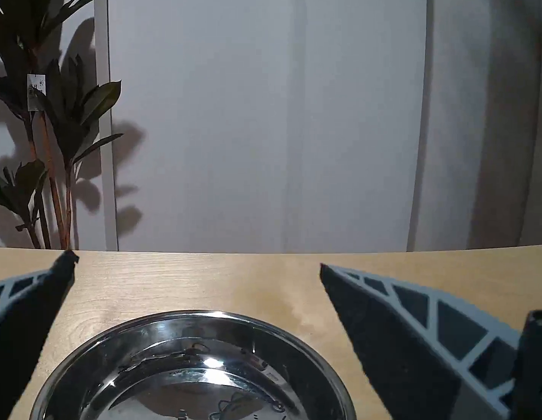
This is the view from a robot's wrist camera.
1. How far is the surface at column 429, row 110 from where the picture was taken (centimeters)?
approx. 173.1 cm
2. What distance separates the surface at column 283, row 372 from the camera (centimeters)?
approx. 28.4 cm
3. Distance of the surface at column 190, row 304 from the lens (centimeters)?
approx. 39.1 cm
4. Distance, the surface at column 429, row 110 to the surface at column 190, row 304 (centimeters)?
approx. 166.7 cm
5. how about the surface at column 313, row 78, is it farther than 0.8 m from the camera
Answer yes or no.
yes
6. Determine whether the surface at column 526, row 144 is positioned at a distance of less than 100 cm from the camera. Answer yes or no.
no
